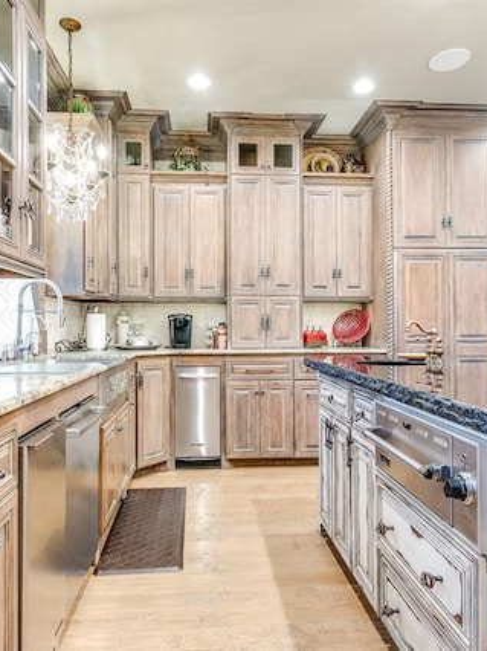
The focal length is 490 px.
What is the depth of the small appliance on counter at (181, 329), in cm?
443.0
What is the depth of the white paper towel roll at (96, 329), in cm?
412.1
